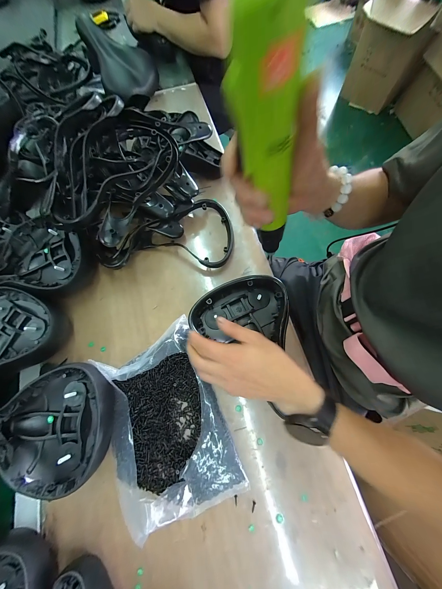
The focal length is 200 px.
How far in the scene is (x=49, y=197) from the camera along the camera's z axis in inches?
14.19

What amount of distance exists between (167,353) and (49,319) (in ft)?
0.727

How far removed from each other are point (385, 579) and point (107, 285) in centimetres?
66.7

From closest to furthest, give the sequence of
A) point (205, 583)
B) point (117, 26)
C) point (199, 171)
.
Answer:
point (205, 583)
point (199, 171)
point (117, 26)

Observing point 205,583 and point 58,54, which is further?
point 58,54

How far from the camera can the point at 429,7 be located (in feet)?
3.792

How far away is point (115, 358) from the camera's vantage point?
0.403 m

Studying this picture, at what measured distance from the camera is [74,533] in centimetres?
31.8

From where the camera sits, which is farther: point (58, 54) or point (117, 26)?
point (117, 26)

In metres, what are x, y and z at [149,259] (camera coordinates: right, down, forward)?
(-0.164, -0.081, 0.466)

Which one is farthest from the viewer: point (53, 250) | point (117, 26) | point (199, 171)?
point (117, 26)

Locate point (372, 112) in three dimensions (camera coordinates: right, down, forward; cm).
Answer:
(117.9, -142.1, 157.3)

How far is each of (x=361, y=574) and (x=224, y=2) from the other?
1.196 metres

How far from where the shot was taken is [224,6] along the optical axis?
1.721 ft

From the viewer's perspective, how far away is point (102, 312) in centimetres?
42.8

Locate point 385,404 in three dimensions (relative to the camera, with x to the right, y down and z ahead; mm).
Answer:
(318, 212, 390)

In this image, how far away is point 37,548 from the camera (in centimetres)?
28.7

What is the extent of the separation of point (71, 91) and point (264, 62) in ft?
2.746

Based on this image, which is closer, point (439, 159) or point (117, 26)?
point (439, 159)

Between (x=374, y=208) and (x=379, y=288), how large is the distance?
0.442 ft

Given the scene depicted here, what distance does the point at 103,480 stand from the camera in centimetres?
34.1

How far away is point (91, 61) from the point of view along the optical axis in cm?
62.0

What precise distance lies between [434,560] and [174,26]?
1.395 metres
